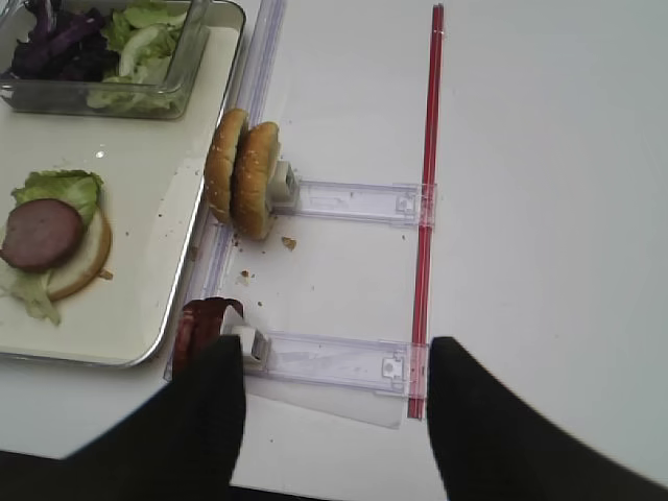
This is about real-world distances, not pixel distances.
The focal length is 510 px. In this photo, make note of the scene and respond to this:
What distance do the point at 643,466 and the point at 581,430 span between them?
41 millimetres

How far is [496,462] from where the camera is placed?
0.075 m

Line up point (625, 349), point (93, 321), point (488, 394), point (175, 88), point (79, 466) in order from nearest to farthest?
point (79, 466)
point (488, 394)
point (625, 349)
point (93, 321)
point (175, 88)

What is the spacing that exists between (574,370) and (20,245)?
41.9 cm

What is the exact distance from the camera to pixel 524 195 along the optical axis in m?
0.421

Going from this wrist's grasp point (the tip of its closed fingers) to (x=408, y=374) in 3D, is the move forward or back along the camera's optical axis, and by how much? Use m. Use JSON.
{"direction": "forward", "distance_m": 0.246}

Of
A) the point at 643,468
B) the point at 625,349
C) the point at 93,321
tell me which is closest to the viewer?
the point at 643,468

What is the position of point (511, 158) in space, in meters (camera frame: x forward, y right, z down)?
(0.437, 0.150, -0.066)

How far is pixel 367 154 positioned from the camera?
449 mm

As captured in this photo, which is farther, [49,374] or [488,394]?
[49,374]

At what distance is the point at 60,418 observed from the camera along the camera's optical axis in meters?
0.370

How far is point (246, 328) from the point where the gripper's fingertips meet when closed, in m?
0.233

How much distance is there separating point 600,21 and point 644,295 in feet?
0.913

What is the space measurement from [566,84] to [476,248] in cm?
18.8

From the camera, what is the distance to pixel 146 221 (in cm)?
43.2

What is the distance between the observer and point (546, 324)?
37.5 centimetres

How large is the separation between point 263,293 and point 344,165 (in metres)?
0.133

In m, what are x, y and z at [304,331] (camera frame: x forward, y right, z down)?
(0.384, -0.025, 0.073)

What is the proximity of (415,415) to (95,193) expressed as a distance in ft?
1.019

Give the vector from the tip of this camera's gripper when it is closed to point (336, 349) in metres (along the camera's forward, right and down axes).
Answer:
(0.257, 0.000, 0.052)

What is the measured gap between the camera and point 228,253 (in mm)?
417

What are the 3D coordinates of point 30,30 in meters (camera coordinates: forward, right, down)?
(0.510, -0.304, -0.203)

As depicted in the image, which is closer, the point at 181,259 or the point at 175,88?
the point at 181,259

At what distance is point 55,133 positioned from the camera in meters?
0.480

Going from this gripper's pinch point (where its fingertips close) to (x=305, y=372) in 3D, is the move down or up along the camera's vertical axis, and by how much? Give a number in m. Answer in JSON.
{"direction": "down", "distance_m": 0.067}

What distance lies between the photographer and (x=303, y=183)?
0.440 m

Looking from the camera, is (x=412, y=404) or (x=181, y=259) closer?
(x=412, y=404)
